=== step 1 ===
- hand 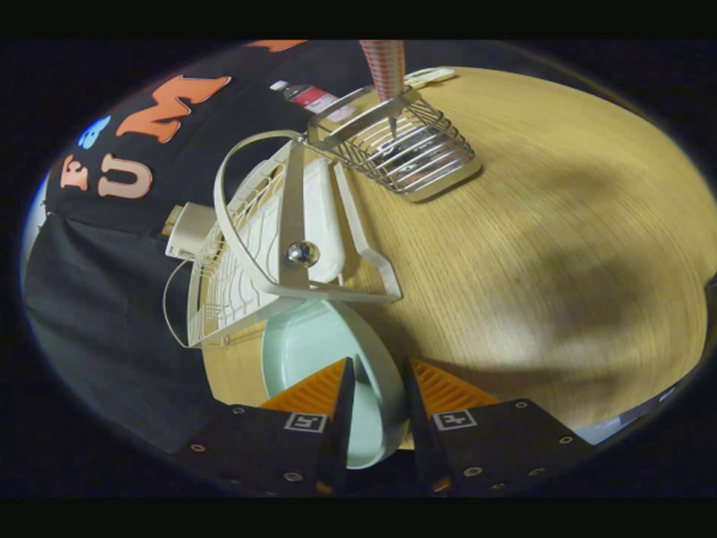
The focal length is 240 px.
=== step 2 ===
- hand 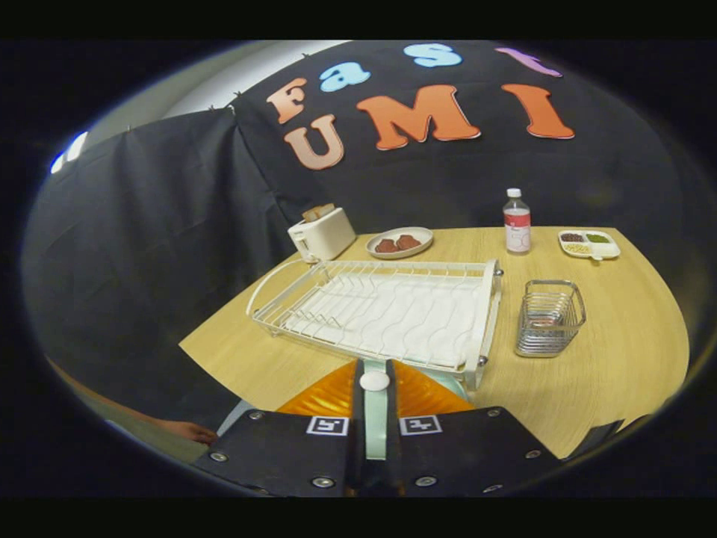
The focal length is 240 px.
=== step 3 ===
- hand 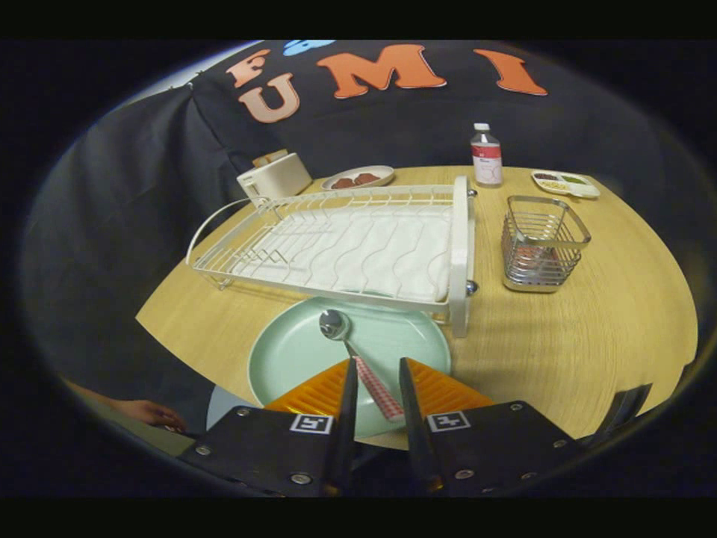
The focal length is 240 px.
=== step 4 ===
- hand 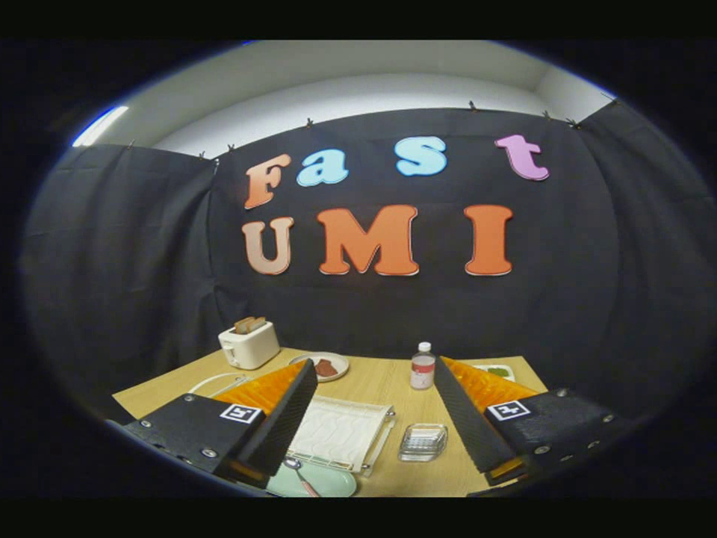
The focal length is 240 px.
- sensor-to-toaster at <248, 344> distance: 69.0 cm
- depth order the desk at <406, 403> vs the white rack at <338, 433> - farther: The desk
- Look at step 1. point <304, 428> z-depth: 6.4 cm
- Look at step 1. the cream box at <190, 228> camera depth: 58.9 cm
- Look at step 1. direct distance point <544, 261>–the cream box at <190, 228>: 77.7 cm
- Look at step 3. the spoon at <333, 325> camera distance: 24.6 cm
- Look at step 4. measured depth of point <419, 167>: 77.8 cm
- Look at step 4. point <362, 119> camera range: 81.3 cm
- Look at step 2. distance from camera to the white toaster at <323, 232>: 74.2 cm
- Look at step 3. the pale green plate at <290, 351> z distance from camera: 25.5 cm
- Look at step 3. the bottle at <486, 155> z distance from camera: 39.2 cm
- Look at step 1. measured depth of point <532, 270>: 11.0 cm
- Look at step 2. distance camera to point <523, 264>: 44.9 cm
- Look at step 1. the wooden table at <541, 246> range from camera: 10.9 cm
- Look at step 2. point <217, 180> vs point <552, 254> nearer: Point <552, 254>
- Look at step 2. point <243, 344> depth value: 50.1 cm
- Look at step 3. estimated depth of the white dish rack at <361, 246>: 38.8 cm
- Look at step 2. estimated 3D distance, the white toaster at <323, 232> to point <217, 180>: 72.1 cm
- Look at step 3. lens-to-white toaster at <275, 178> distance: 62.2 cm
